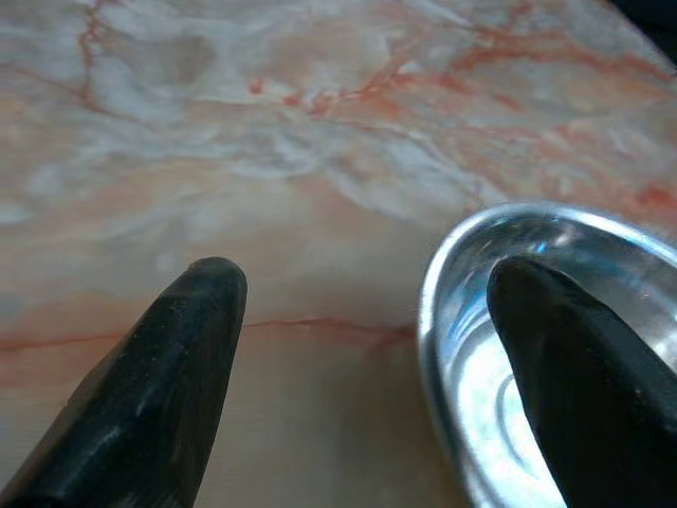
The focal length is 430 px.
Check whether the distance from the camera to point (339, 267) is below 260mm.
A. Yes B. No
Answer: A
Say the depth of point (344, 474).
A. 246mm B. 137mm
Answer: B
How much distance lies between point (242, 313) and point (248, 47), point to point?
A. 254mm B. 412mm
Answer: A
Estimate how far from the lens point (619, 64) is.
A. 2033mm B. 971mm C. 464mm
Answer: C
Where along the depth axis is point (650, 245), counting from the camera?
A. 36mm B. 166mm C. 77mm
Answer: B
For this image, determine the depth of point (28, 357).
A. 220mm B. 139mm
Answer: B
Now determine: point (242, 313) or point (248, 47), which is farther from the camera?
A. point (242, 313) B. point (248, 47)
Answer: B
